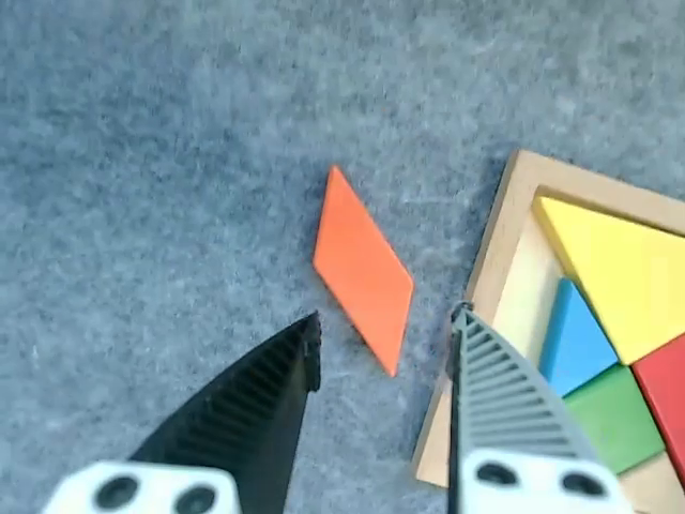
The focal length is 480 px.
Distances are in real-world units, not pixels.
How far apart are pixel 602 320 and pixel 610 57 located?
0.094 m

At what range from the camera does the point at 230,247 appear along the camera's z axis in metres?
0.167

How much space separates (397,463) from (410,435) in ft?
0.037

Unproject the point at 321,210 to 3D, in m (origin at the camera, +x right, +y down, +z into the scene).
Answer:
(-0.007, -0.016, 0.169)

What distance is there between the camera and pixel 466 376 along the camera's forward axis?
0.329 ft

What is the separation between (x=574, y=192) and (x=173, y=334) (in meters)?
0.146

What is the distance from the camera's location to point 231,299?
0.169 meters

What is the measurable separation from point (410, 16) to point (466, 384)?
0.128 m

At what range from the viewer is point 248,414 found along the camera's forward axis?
0.094m

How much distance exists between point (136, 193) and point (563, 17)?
160mm

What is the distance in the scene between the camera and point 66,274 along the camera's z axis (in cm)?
16.4

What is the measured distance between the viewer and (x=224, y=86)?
6.39 inches

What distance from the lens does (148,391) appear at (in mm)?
169

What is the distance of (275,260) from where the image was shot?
6.66 inches

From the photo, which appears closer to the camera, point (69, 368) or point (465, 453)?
point (465, 453)

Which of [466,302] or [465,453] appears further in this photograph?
[466,302]

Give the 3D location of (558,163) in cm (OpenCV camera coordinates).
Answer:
(7.4, -3.2, 16.5)

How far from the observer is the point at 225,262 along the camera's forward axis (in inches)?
6.60

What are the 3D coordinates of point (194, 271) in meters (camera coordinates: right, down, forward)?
(-0.051, 0.005, 0.167)

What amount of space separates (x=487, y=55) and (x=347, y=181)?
2.59 inches

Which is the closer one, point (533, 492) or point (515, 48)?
point (533, 492)
